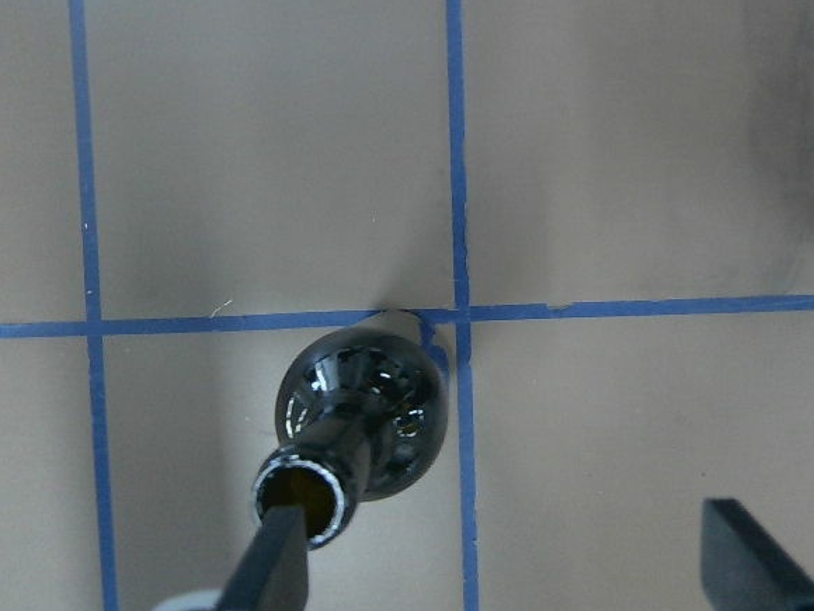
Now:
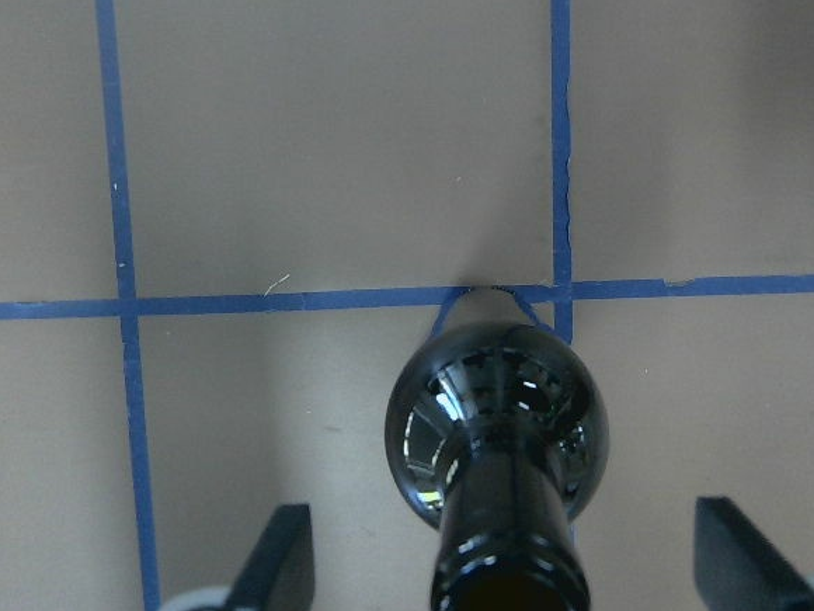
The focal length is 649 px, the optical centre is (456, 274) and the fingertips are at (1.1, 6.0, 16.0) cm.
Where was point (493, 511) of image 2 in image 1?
[317, 440]
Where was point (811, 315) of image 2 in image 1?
[672, 334]
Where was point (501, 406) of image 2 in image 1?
[357, 386]
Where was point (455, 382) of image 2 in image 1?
[327, 371]
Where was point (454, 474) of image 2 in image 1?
[305, 430]
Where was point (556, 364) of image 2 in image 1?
[410, 364]
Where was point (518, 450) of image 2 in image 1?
[356, 420]
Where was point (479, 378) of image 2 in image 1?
[346, 368]
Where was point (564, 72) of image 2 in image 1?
[460, 135]
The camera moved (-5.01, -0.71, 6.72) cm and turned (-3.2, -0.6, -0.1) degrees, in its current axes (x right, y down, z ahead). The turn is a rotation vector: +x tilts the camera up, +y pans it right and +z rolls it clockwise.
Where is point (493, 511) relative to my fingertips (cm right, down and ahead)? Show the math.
Same point in image 1: (317, 440)
Lens distortion: small
Without the rotation = (317, 440) rotated by (3.2, 0.6, 0.1) degrees = (326, 401)
Parallax in x = 326 − 493 = -167 px
Pixels from centre = 326 − 456 = -130 px
Depth = (focal length × move right − pixels from centre × move ahead) / parallax = (649 × (-5.01) − (-130) × 6.72) / (-167) = (-3251.49 − (-873.6)) / (-167) = -2377.89 / (-167) = 14.2 cm
Right of the camera = (x − centre x) × depth / focal length = (493 − 456) × 14.2 / 649 = 0.8 cm
Down from the camera = (y − centre y) × depth / focal length = (511 − 274) × 14.2 / 649 = 5.2 cm
From the fingertips = (right, down, depth) − fingertips = (0.8, 5.2, 14.2) − (1.1, 6.0, 16.0) = (-0.3, -0.8, -1.8) cm
If I closed now, would that point be between the fingertips? yes
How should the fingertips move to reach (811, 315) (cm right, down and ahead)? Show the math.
Same point in image 1: (672, 334)
Lens distortion: small
Without the rotation = (672, 334) rotated by (3.2, 0.6, 0.1) degrees = (679, 298)
Parallax in x = 679 − 811 = -132 px
Pixels from centre = 679 − 456 = 223 px
Depth = (focal length × move right − pixels from centre × move ahead) / parallax = (649 × (-5.01) − 223 × 6.72) / (-132) = (-3251.49 − 1498.56) / (-132) = -4750.05 / (-132) = 36.0 cm
Right of the camera = (x − centre x) × depth / focal length = (811 − 456) × 36.0 / 649 = 19.7 cm
Down from the camera = (y − centre y) × depth / focal length = (315 − 274) × 36.0 / 649 = 2.3 cm
From the fingertips = (right, down, depth) − fingertips = (19.7, 2.3, 36.0) − (1.1, 6.0, 16.0) = (18.6, -3.7, 20.0) cm
If I closed now, would that point be between the fingertips? no
